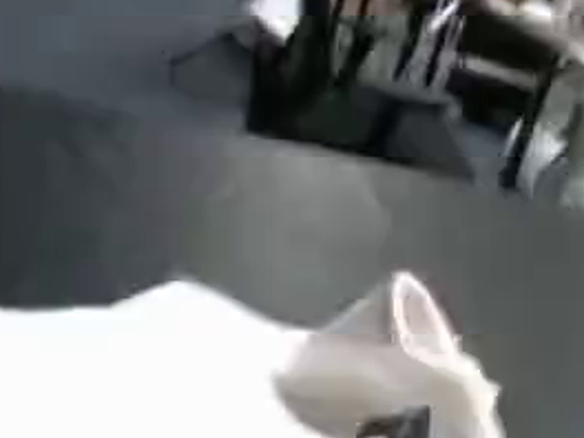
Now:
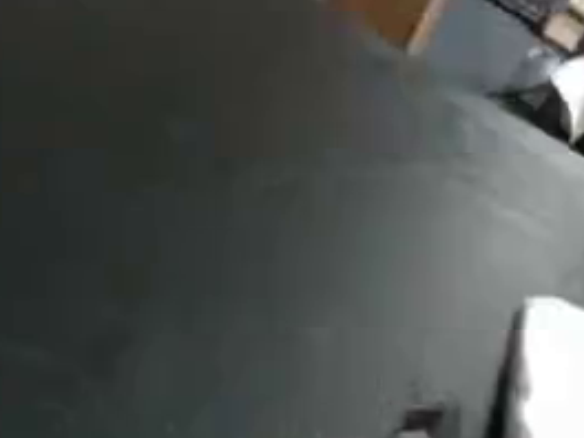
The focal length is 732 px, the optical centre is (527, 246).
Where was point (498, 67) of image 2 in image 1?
[207, 14]
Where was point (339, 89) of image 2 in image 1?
out of view
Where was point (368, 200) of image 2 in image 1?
out of view
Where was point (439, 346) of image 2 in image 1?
out of view
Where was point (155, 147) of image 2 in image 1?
out of view
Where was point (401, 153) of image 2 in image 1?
out of view
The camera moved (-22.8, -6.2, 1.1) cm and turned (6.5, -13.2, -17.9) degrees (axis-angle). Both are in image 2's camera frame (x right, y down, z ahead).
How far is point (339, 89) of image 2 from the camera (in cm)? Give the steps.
Match in image 1: out of view, so can't triangulate
Depth ≈ 41.4 cm
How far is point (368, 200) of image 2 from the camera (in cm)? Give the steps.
Match in image 1: out of view, so can't triangulate
Depth ≈ 32.8 cm
